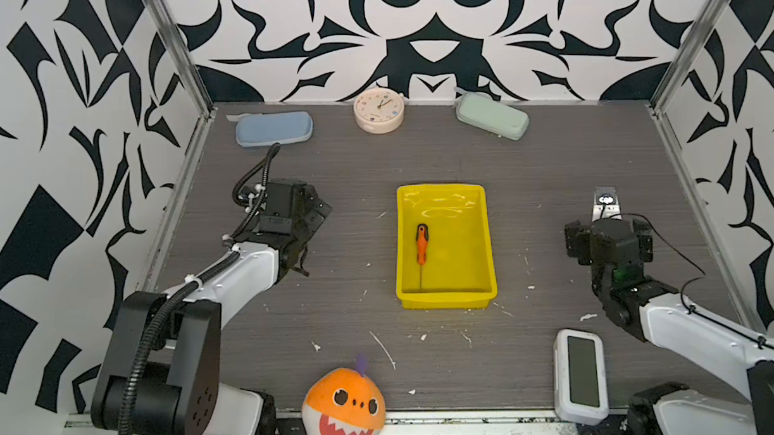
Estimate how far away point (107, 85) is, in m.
0.90
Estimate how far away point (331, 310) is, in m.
0.90
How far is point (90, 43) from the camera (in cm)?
84.6
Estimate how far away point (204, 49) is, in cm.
115.6
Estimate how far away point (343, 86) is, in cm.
124.9
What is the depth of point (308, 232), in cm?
84.3
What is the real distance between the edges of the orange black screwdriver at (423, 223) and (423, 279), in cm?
11.1
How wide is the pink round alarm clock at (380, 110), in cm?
12.9
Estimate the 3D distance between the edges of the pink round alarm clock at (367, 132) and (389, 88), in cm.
13.6
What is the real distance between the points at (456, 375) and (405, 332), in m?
0.12
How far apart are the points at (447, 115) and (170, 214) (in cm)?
69.1
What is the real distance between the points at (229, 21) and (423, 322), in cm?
77.9
